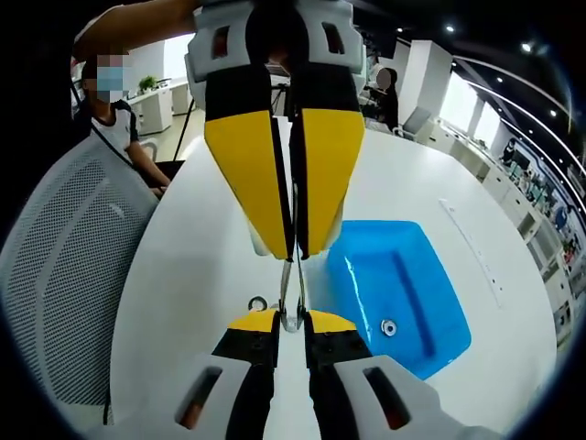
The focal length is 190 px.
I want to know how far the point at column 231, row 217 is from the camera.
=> 9.8 inches.
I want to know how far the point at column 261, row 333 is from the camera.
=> 3.1 inches.
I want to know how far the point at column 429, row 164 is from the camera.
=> 21.2 inches.
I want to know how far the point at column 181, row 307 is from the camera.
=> 6.1 inches.
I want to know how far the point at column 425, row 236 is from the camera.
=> 7.6 inches.
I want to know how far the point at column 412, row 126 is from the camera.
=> 63.7 inches.
